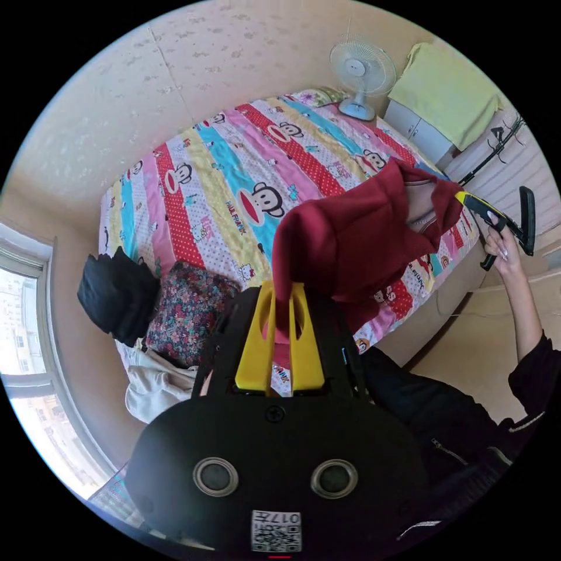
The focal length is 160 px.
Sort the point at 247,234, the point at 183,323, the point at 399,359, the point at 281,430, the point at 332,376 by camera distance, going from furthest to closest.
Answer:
the point at 399,359, the point at 247,234, the point at 183,323, the point at 332,376, the point at 281,430

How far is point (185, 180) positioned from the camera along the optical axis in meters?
0.619

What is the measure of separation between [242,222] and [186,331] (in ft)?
1.385

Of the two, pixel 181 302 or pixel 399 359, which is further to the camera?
pixel 399 359

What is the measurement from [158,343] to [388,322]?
2.631 feet

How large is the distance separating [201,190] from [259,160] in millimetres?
298

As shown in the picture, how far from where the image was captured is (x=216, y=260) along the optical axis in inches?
21.95

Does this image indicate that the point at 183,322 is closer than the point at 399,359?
Yes

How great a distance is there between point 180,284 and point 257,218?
35.7cm

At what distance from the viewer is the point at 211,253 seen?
22.08 inches

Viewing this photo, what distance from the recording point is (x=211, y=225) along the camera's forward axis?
22.43 inches

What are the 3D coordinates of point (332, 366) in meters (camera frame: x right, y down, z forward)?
(0.022, 0.036, 0.067)

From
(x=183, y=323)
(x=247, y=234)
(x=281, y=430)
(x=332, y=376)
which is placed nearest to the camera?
(x=281, y=430)

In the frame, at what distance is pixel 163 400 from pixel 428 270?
1040 millimetres

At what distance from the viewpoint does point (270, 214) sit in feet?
1.883

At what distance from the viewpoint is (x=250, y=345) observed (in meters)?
0.076

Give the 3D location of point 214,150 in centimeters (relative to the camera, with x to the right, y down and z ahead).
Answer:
(-35.6, -70.9, 64.1)

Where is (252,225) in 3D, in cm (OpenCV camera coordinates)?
(-11.0, -21.9, 56.8)

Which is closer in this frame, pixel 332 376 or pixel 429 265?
pixel 332 376

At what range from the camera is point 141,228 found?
0.605 m

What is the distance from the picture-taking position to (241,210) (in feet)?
1.887

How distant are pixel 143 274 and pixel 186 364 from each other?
373 mm

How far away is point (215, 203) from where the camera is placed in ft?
1.920
